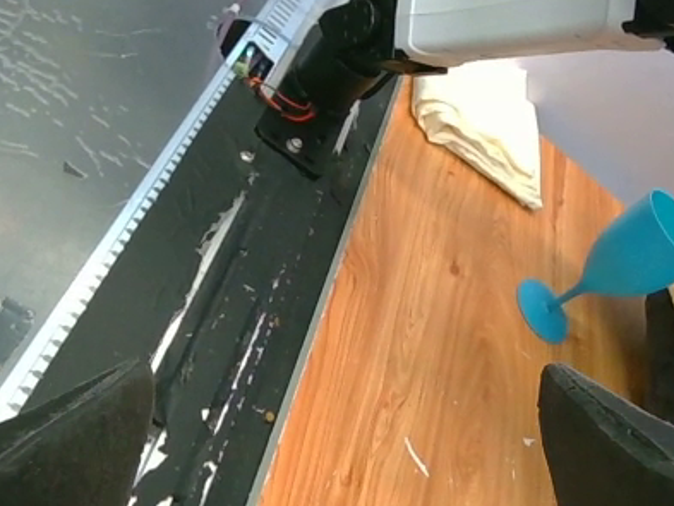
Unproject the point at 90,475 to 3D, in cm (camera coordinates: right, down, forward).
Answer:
(-4.3, 3.9, 11.5)

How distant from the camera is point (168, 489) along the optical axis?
0.381 metres

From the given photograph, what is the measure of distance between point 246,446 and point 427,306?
23.2 cm

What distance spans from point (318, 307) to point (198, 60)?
0.236 m

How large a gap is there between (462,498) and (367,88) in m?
0.357

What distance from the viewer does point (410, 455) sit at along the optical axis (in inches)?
19.46

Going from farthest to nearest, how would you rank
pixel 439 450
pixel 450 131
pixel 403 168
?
1. pixel 450 131
2. pixel 403 168
3. pixel 439 450

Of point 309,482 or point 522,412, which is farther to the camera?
point 522,412

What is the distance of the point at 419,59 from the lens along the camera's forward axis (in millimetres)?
528

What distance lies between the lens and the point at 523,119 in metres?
0.843

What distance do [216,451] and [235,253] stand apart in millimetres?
151

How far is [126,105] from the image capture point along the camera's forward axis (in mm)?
507

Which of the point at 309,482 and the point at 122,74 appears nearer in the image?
the point at 309,482

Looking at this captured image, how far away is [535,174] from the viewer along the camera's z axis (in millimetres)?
802

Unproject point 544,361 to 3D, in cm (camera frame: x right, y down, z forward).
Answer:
(20.8, 10.8, 65.2)

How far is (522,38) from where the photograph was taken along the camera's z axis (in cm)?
45.3

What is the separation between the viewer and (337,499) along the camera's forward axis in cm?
43.9

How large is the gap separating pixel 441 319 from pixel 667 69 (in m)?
0.513

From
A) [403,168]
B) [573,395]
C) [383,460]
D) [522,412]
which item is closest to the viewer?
[573,395]

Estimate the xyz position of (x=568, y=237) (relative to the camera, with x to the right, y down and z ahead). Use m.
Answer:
(0.285, -0.019, 0.809)

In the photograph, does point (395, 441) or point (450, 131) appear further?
point (450, 131)

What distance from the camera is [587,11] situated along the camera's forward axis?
411mm

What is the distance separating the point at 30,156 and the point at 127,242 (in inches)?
3.17
